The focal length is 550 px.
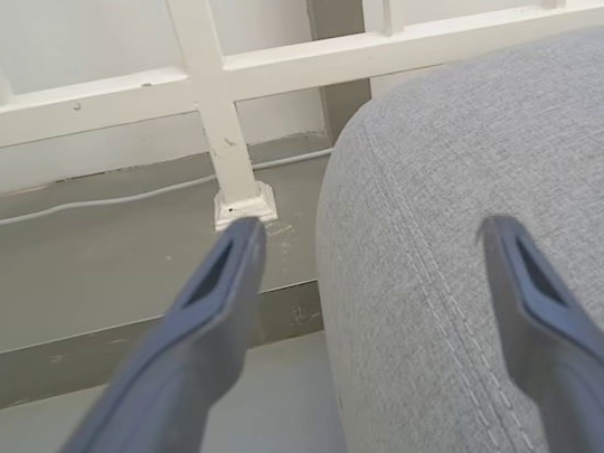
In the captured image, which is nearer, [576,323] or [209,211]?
[576,323]

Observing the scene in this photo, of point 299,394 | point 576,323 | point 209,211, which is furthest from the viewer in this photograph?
point 209,211

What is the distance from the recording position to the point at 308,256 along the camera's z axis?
1.924 feet

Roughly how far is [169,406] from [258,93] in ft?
1.737

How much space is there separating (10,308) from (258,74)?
357 mm

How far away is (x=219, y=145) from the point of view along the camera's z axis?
1.993 ft

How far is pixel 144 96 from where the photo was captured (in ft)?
1.841

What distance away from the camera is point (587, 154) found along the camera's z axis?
7.51 inches

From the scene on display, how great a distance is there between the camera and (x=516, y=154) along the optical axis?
20.7cm

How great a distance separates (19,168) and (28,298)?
295mm

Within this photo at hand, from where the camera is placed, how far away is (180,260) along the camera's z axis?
62.4 cm

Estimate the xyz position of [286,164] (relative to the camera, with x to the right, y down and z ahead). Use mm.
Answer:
(-20, -84, 749)

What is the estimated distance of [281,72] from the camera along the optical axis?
56.6cm

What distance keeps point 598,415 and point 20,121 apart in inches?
23.54

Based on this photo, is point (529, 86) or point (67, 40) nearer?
point (529, 86)

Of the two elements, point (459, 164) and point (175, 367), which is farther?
point (459, 164)

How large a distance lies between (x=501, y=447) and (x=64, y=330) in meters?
0.509

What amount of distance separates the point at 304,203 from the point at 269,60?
18.2cm

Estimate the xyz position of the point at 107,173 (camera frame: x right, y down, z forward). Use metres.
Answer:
(-0.280, -0.077, 0.817)

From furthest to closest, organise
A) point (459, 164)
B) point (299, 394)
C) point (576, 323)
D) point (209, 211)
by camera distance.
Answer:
point (209, 211)
point (299, 394)
point (459, 164)
point (576, 323)

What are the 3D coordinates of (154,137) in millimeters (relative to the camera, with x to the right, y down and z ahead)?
(-214, -132, 817)

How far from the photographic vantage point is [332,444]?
0.497 m

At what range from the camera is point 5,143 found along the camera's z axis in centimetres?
56.9
